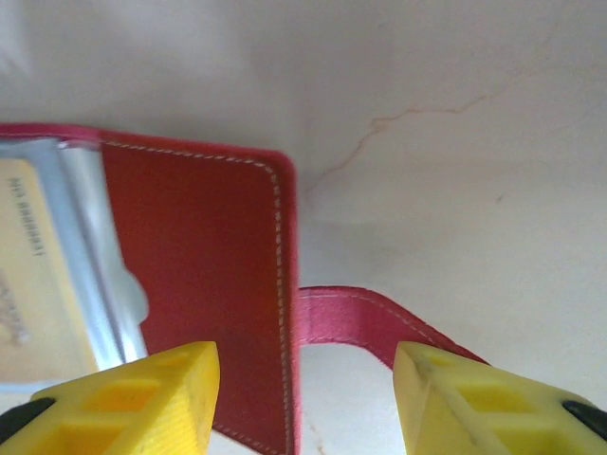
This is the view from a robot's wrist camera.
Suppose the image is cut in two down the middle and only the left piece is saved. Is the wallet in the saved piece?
Yes.
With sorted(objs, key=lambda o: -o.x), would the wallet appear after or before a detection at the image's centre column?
After.
